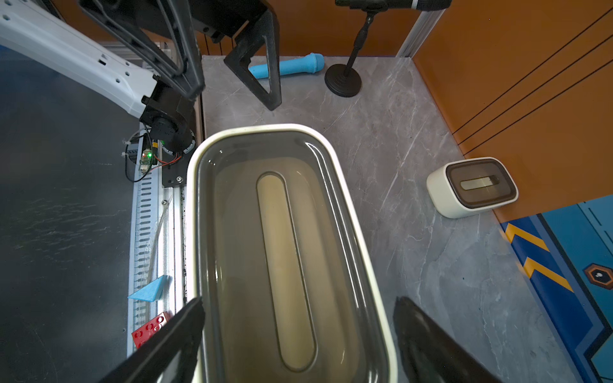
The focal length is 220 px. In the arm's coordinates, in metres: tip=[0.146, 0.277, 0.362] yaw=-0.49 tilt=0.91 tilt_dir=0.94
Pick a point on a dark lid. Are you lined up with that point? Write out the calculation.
Dark lid: at (285, 232)
Going straight down, the gripper lands at: (288, 305)
Offset right in the image ~ -0.004 m
Offset up in the image ~ 0.043 m
Image right, in the arm's axes = (cos(yaw), sin(yaw)) = (cos(-0.49), sin(-0.49)) = (0.882, -0.471)
Image up, in the arm's axes = (-sin(yaw), cos(yaw)) = (0.471, 0.882)
Move = offset right * image right + offset up * image up = -0.004 * (0.882, -0.471) + 0.043 * (0.471, 0.882) = (0.017, 0.040) m
New position = tip + move = (0.146, 0.277) + (0.017, 0.040) = (0.163, 0.317) m
Length of the move = sqrt(0.017**2 + 0.040**2) = 0.043 m
Lined up (within 0.02 m)? 0.043 >= 0.02, so no
